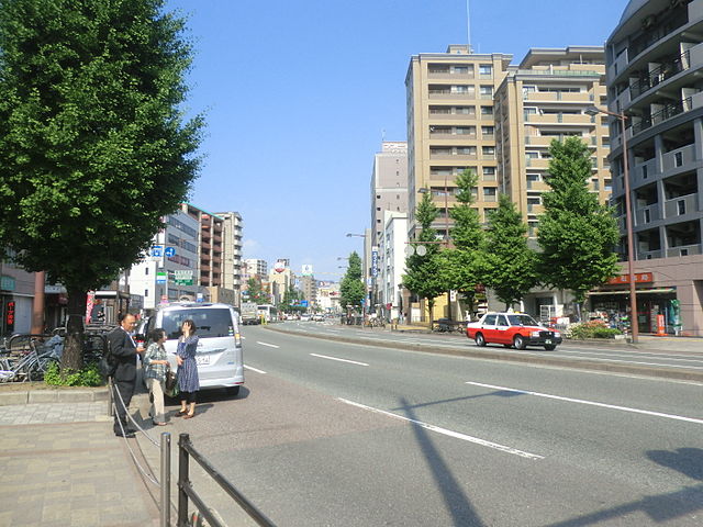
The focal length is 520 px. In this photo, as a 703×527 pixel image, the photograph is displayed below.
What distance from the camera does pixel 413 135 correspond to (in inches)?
2672

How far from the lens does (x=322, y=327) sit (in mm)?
58875

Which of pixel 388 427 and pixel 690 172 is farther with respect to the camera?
pixel 690 172

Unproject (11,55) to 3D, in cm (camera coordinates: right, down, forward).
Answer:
(-602, -369, 930)

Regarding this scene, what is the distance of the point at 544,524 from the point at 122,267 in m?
10.8

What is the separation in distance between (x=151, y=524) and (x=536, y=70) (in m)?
67.9

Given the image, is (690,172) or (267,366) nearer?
(267,366)

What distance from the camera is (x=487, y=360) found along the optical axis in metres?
16.9

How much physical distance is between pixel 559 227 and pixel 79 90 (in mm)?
26296

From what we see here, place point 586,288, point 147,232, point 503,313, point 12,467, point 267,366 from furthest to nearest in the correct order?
point 586,288, point 503,313, point 267,366, point 147,232, point 12,467

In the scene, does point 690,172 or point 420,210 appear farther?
point 420,210

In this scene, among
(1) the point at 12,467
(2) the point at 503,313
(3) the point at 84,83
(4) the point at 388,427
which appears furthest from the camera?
(2) the point at 503,313

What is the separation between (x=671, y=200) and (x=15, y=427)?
117 feet

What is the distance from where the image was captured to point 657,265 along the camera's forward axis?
32406 mm

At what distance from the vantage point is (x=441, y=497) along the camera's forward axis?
4629 millimetres

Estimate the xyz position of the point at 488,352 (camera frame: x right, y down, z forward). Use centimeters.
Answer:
(473, 310, 1816)

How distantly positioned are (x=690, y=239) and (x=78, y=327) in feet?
118

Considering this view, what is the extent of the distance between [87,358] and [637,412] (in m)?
13.5

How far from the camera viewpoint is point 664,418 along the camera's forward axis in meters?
7.58

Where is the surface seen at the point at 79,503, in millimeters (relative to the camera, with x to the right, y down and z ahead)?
(-2344, 2069, 4523)

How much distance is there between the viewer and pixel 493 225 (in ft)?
126

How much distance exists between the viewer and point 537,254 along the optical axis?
32.6 metres

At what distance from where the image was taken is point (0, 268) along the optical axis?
27656 mm
